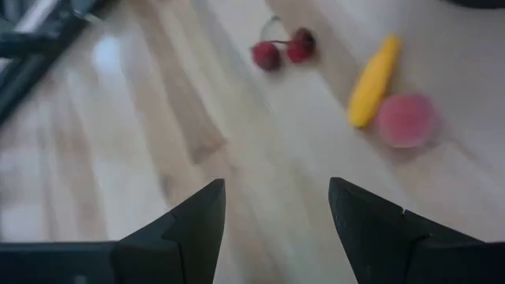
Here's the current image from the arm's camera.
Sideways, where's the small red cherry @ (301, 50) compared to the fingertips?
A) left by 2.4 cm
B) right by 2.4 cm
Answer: B) right by 2.4 cm
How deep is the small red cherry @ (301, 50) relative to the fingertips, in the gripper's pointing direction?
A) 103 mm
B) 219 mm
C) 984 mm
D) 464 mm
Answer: A) 103 mm
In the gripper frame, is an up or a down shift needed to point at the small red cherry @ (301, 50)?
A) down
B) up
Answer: B) up
